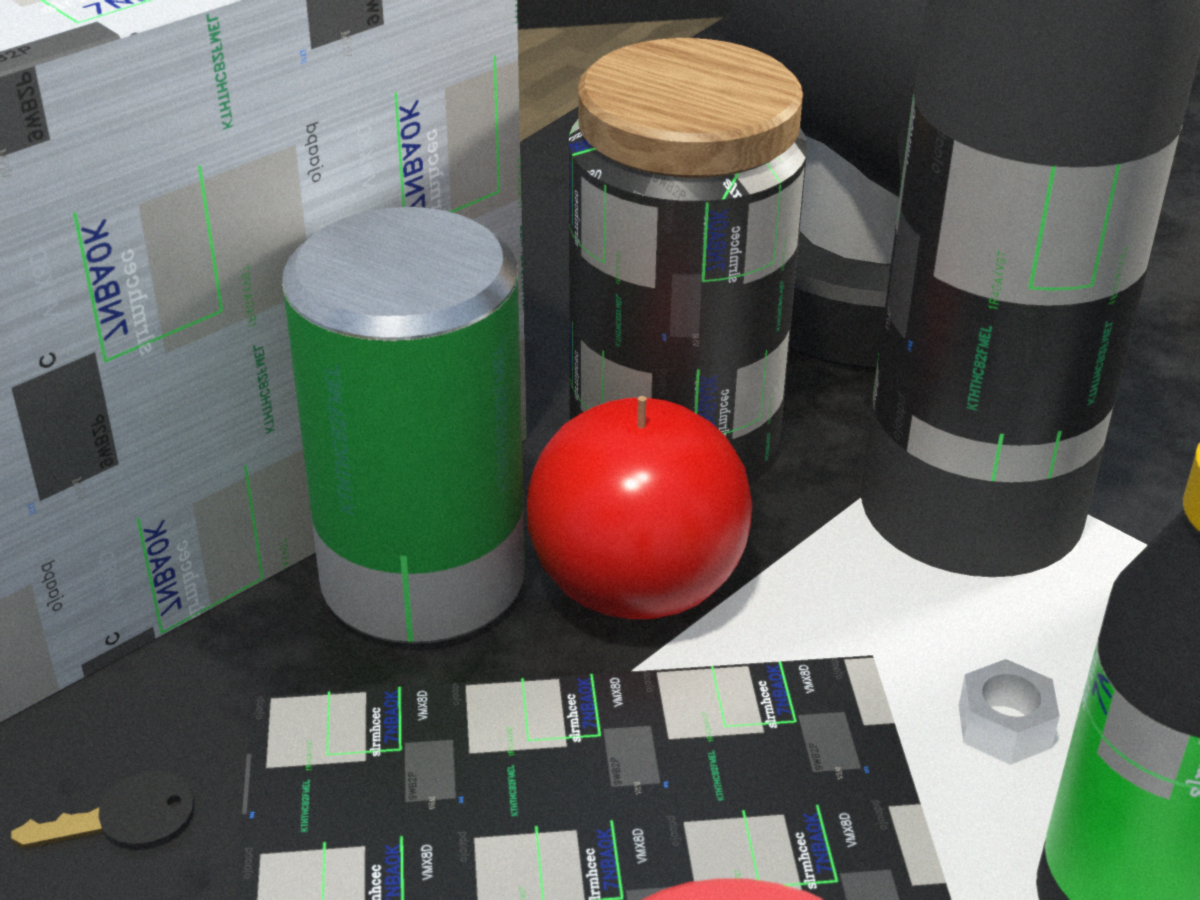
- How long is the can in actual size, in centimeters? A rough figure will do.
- 13 centimetres
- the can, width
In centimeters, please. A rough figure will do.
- 6 centimetres
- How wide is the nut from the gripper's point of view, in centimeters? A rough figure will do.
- 3 centimetres
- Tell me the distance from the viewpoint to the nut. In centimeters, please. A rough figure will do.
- 51 centimetres
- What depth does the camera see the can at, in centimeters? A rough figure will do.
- 47 centimetres
